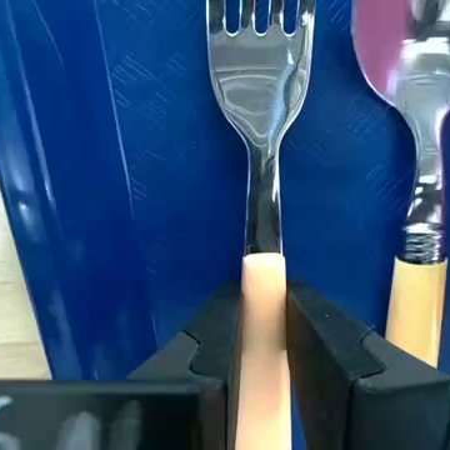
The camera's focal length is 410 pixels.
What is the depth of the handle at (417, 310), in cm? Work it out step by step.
Actual size ≈ 1.4 cm
Opposite edges: (388, 307), (442, 313)
Apparent size = √((442 − 388)² + (313 − 307)²) = 54 px
Distance = focal length × actual size ÷ apparent size = 410 × 1.4 ÷ 54 = 10.6 cm
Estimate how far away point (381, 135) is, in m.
0.104
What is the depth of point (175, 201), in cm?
10.4
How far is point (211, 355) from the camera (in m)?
0.065
